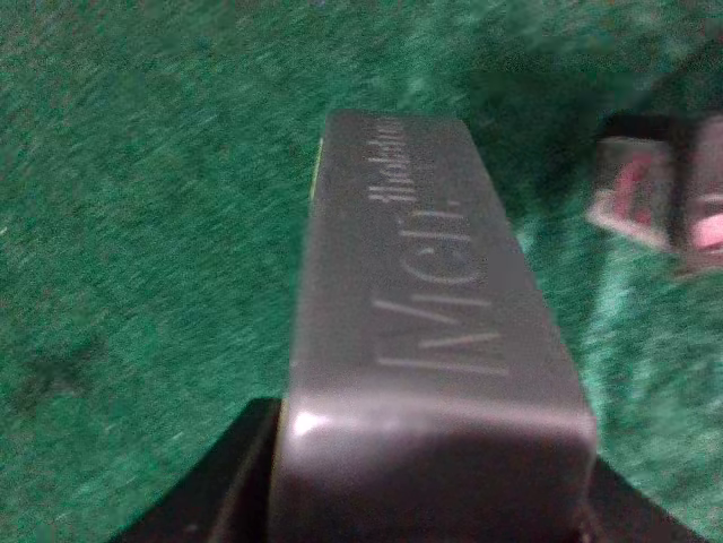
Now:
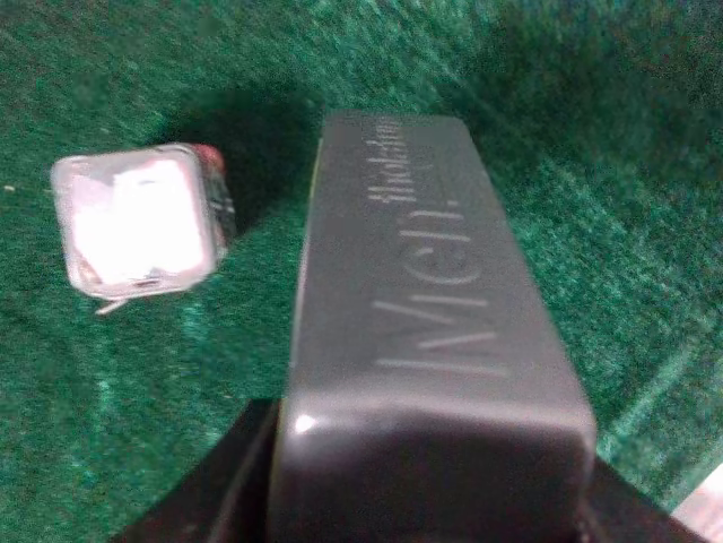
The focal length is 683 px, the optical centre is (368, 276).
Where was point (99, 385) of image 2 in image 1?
hidden
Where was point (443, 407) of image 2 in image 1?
moved
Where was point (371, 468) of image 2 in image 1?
moved
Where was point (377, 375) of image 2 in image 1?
moved
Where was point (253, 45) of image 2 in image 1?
out of view
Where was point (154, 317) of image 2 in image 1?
[573, 280]
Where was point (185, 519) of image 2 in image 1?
on the gripper
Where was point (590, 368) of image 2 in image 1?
out of view
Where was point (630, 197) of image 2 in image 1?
out of view
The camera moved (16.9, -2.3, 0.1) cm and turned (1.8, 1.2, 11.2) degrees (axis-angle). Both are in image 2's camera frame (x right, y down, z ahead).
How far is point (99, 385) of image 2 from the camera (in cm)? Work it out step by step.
Match in image 1: hidden, so can't triangulate
Estimated depth ≈ 29.0 cm
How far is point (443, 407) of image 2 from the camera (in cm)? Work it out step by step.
Match in image 1: it moved, so can't triangulate
Estimated depth ≈ 7.7 cm
